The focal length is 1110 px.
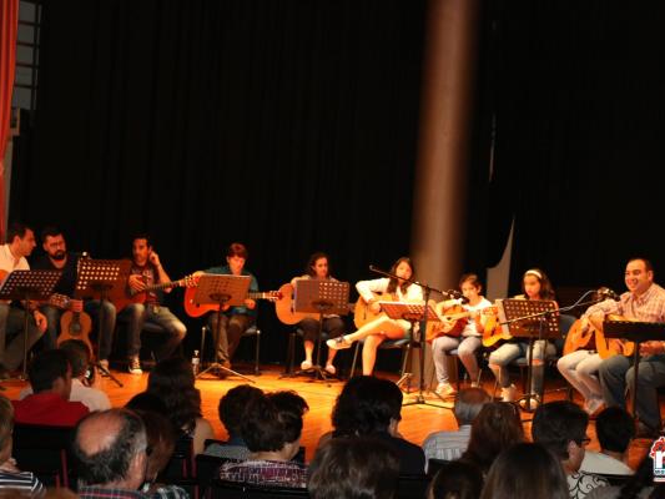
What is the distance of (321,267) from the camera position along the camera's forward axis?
10.4 m

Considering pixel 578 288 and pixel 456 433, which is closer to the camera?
pixel 456 433

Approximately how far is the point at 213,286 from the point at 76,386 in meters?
4.51

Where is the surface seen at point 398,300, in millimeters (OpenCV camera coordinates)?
(593, 453, 9991)

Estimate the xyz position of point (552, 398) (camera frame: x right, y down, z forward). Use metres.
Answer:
(1.99, 1.35, 10.12)

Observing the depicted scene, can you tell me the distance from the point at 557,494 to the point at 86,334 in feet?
23.8

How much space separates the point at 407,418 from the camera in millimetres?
8140

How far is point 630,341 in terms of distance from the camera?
24.7 feet

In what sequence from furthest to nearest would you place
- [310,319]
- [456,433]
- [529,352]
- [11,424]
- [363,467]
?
[310,319], [529,352], [456,433], [11,424], [363,467]

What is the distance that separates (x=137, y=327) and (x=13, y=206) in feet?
6.62

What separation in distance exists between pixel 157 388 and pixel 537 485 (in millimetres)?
2340

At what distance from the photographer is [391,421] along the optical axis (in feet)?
13.9

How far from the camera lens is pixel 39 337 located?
9.11 m

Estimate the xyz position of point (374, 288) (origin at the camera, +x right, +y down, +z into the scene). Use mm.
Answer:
(393, 364, 10335)

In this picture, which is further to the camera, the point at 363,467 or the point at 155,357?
the point at 155,357

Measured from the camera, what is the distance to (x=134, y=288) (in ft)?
32.8

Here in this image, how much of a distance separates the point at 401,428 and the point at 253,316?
3.32m

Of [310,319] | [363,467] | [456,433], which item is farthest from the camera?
[310,319]

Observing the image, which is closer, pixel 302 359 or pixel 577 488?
pixel 577 488

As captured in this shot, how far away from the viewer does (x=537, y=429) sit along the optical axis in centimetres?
402

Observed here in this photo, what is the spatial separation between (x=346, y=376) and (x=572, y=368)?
2.93m

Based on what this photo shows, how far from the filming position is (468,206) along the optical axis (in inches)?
421

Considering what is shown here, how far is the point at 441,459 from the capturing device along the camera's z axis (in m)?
4.14
